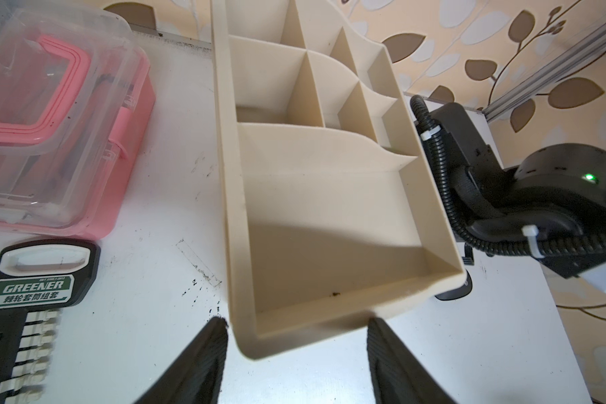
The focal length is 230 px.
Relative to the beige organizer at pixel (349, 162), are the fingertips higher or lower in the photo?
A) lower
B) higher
A) lower
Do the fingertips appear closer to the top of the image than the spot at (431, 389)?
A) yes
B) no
A) yes
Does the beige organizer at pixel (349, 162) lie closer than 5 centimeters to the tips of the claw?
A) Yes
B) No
B) No
